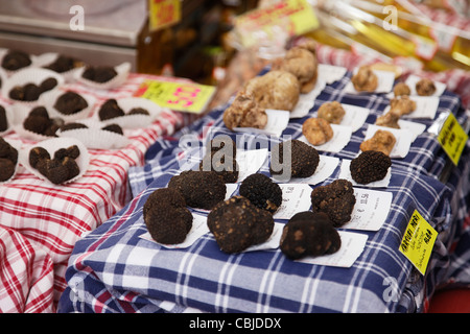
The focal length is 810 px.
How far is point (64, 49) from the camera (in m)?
0.996
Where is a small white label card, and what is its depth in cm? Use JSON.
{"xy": [344, 253], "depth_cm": 59.6}
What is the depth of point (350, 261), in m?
0.587
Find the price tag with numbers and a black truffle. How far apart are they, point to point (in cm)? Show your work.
Price tag with numbers: pixel (177, 95), depth ≈ 91.4 cm
Black truffle: pixel (239, 224), depth ≈ 59.0 cm
Gap across the image ≈ 14.1 cm
Depth gap = 91.4 - 59.0 = 32.4 cm
Straight-line distance = sqrt(gap across the image^2 + depth gap^2) = sqrt(14.1^2 + 32.4^2) = 35.3 cm
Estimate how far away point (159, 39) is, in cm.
104.5
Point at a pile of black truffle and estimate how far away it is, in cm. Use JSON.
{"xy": [55, 163], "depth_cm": 70.3}
